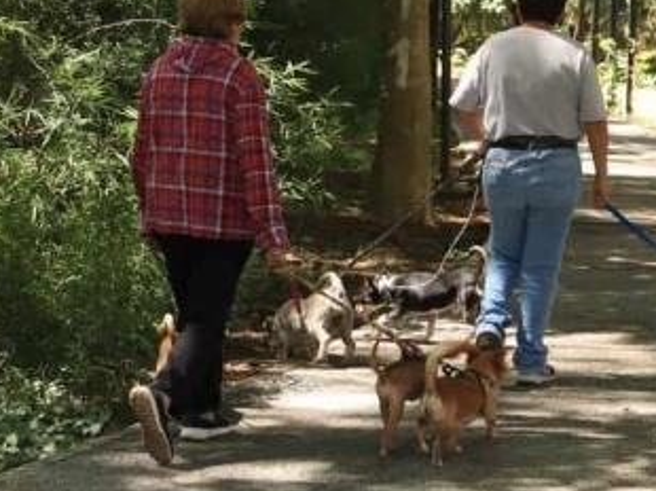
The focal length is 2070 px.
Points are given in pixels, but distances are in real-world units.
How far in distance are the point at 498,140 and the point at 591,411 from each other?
4.13ft

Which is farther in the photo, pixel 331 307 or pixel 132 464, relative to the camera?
pixel 331 307

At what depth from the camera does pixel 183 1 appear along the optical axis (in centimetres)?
791

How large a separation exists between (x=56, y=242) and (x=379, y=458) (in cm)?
207

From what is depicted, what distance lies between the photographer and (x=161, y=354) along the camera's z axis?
818cm

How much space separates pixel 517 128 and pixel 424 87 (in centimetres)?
662

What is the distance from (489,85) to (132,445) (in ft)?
7.51

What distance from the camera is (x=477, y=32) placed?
4289cm

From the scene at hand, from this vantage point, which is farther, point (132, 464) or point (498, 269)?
point (498, 269)

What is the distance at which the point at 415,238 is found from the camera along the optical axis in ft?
50.7

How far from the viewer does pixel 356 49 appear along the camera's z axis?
15.7m

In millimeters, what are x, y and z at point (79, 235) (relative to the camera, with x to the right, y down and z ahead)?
(-1105, -42, 9177)

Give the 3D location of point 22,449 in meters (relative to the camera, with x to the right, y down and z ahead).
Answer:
(-1.23, 0.82, 8.25)

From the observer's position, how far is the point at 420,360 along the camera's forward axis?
7966 mm

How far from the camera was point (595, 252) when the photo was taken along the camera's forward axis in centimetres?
1470

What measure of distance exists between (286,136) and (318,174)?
95 cm

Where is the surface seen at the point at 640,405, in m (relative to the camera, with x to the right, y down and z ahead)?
(1.38, 0.71, 9.14)

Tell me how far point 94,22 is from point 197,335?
3278mm

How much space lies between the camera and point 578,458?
26.5 ft

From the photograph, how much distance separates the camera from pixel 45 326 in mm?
9024
